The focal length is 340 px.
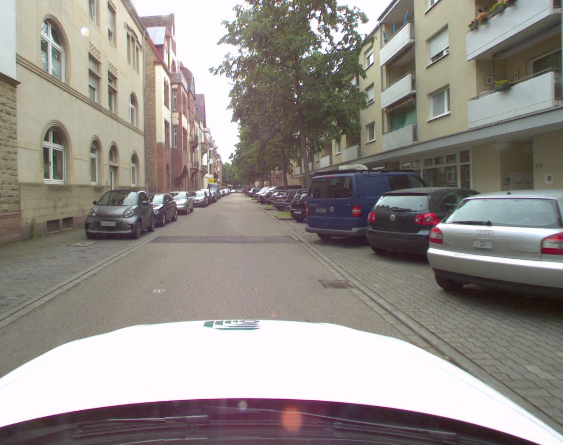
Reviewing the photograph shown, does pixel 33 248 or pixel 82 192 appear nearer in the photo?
pixel 33 248

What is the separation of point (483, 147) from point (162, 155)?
2223 centimetres

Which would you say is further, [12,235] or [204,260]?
[12,235]

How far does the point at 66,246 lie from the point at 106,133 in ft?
28.5

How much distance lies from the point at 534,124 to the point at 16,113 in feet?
48.7

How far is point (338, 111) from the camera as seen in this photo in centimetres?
1701

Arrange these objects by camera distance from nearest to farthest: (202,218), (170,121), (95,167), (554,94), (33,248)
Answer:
(33,248) → (554,94) → (95,167) → (202,218) → (170,121)

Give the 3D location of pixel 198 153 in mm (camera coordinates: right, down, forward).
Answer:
(-13780, -11074, 53936)

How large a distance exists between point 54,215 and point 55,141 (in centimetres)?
379

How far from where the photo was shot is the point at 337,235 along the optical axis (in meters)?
9.62

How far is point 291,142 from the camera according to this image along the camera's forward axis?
90.4ft

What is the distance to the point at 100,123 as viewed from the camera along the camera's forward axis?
1449 cm

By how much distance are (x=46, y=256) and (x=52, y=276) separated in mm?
2131

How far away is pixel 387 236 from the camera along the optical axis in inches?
301

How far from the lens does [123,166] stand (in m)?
17.7

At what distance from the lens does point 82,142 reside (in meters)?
12.7

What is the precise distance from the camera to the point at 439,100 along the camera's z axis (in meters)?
18.2

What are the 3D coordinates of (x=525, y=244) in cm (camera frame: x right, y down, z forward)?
(269, 22, 443)

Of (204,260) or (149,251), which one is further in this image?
(149,251)

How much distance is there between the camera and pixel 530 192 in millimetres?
4961

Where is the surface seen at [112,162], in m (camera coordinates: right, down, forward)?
(-8.59, -2.95, 15.98)

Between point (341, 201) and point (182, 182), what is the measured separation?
32.3m

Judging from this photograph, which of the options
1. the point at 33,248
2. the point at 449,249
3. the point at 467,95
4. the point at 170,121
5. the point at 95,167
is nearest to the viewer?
the point at 449,249
